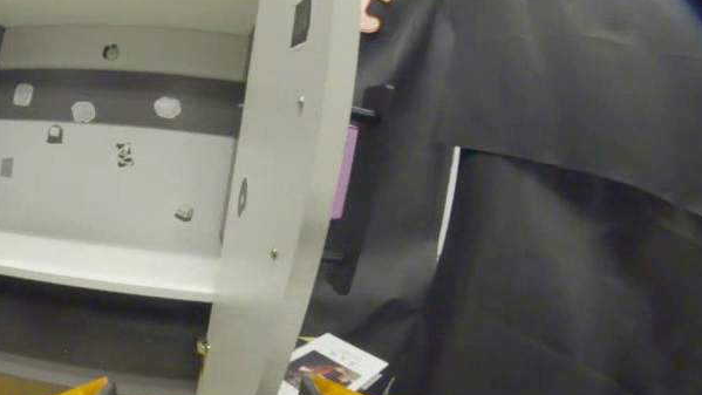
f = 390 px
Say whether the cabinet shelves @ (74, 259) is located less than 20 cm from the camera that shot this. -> no
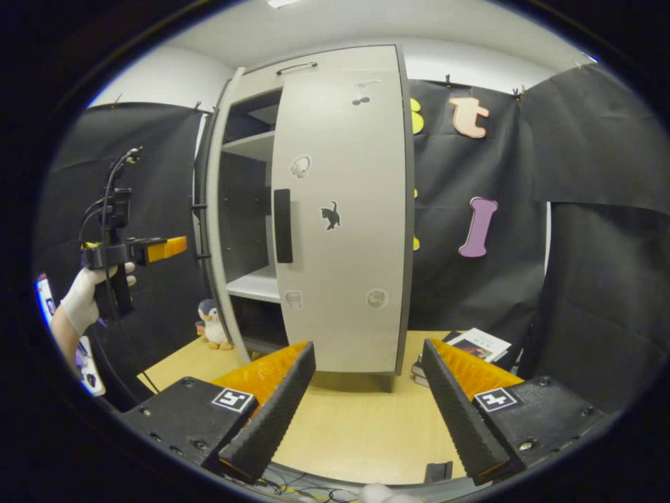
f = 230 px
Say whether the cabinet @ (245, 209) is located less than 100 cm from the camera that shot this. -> yes
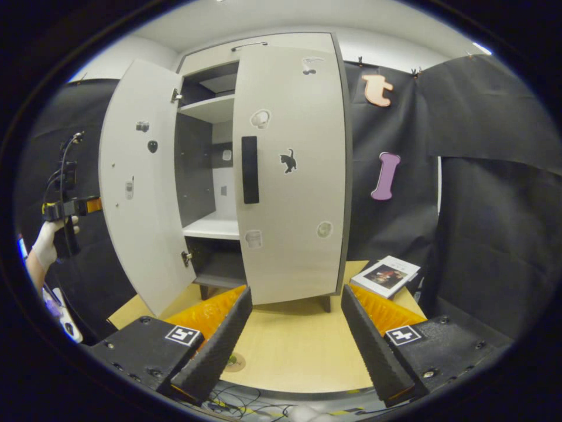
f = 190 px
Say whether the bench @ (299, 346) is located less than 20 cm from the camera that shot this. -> no
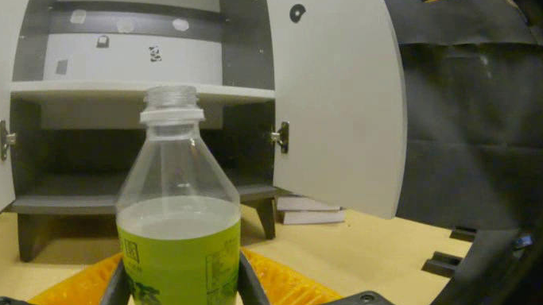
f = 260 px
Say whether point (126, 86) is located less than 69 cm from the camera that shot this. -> yes
